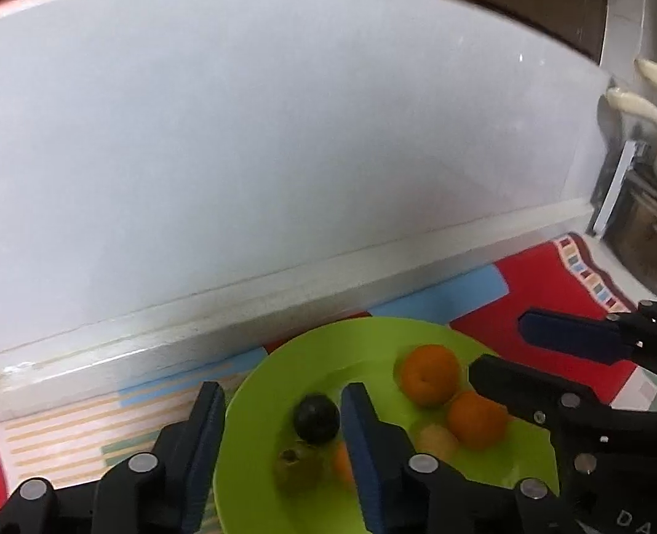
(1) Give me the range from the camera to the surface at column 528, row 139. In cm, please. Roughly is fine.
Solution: about 31 cm
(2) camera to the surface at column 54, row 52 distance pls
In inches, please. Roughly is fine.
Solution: about 4 in
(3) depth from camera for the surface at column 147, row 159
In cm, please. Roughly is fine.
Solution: about 16 cm
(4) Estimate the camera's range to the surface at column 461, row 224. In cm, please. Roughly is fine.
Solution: about 33 cm
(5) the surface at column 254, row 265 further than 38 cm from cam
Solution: no
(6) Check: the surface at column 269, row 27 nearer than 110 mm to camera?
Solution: no
